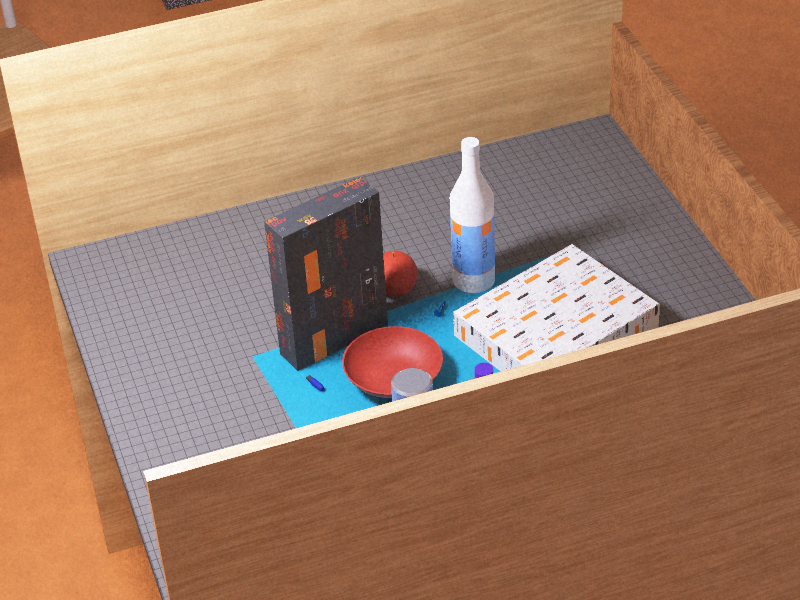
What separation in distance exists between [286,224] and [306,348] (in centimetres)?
25.3

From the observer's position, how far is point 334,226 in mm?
3024

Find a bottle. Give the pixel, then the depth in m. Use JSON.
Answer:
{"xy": [472, 224], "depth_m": 3.189}

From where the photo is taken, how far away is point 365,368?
123.72 inches

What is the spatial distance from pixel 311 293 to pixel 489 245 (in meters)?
0.35

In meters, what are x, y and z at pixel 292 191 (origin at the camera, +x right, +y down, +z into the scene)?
(-0.205, -0.207, 3.539)

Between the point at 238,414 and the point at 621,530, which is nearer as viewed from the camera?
the point at 621,530

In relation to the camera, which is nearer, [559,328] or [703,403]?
[703,403]

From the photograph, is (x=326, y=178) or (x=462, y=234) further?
(x=326, y=178)

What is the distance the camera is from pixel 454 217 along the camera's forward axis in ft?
10.50

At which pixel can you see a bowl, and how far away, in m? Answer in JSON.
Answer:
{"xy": [389, 357], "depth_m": 3.164}

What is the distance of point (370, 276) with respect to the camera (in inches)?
123.62

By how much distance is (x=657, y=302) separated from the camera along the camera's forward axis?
10.378 feet

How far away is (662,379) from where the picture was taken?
8.407 ft

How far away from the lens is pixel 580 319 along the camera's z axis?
3139mm

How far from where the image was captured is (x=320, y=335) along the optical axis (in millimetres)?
3142

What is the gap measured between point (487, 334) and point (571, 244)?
0.920 feet

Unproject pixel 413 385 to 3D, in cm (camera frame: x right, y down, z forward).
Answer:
(2.1, 13.5, 293.7)

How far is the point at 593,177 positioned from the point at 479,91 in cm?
27.3
